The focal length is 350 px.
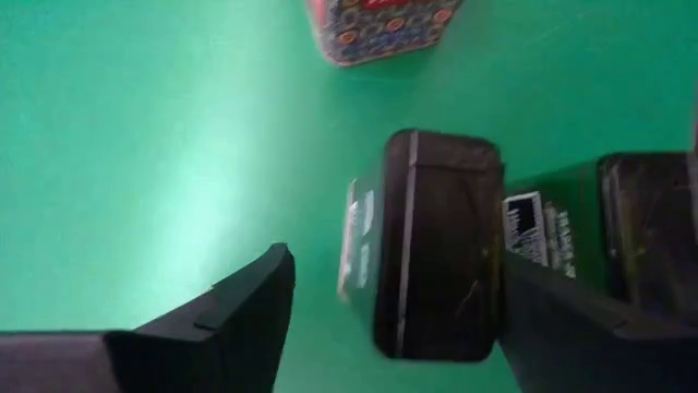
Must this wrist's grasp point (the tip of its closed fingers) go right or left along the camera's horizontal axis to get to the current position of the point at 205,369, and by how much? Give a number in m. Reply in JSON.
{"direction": "left", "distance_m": 0.033}

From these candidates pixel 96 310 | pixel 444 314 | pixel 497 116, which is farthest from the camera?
pixel 497 116

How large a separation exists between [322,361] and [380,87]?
0.133 metres

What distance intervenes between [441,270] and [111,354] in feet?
0.216

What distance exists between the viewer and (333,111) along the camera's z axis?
0.563ft

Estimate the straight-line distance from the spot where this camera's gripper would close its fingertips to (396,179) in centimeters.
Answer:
3.4

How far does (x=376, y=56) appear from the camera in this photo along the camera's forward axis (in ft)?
0.559

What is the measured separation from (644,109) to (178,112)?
0.246 metres

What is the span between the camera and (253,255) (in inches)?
6.31

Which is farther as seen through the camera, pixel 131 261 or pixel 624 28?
pixel 624 28

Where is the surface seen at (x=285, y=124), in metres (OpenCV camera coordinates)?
(-0.032, -0.036, 0.168)

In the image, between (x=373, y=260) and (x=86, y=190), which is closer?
(x=373, y=260)

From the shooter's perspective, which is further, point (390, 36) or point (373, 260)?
point (390, 36)

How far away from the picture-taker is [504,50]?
187 mm

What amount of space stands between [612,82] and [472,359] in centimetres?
19.1

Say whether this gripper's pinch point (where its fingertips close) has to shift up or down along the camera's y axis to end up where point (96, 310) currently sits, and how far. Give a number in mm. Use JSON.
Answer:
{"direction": "down", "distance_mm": 28}

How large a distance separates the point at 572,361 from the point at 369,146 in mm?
125

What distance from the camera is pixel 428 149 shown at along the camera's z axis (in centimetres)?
8.6

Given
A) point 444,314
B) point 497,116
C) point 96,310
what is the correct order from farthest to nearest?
1. point 497,116
2. point 96,310
3. point 444,314

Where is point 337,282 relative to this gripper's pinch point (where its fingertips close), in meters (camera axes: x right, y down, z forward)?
(-0.017, 0.019, 0.055)

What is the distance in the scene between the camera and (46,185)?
152 millimetres

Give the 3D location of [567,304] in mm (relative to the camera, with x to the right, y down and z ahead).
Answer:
(41, 20, 67)

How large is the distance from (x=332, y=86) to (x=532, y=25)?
0.117 m

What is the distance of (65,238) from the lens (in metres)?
0.151

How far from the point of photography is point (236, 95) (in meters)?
0.166

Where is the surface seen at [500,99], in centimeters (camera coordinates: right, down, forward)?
(7.7, -5.2, 18.4)

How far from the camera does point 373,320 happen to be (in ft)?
0.278
